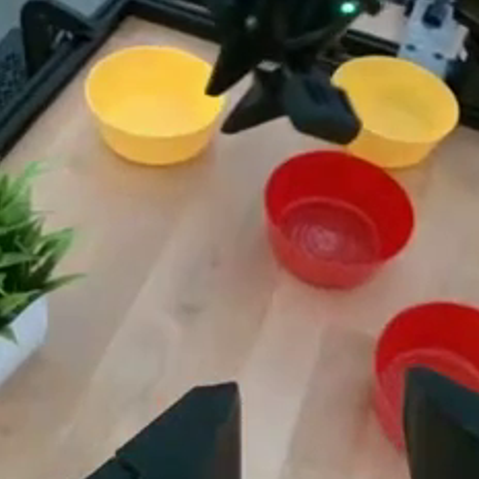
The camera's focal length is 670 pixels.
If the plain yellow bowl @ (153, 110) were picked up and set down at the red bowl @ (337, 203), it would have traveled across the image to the right.
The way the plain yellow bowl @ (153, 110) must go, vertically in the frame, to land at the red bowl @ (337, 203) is down.
